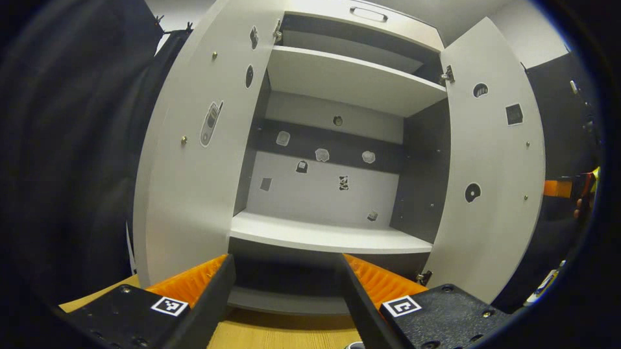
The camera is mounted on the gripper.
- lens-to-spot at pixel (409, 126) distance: 644 mm
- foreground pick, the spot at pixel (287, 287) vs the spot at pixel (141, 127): the spot at pixel (287, 287)
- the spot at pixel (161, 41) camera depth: 670 mm
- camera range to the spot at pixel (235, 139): 297 mm
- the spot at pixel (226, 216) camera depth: 321 mm
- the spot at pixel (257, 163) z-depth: 631 mm
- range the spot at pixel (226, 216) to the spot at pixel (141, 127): 728 mm
